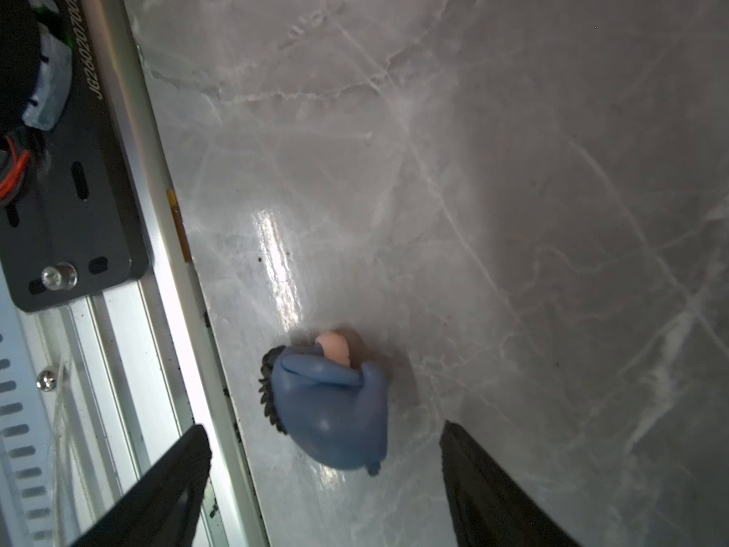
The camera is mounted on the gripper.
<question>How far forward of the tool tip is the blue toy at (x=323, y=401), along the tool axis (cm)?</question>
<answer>Roughly 1.1 centimetres ahead of the tips.</answer>
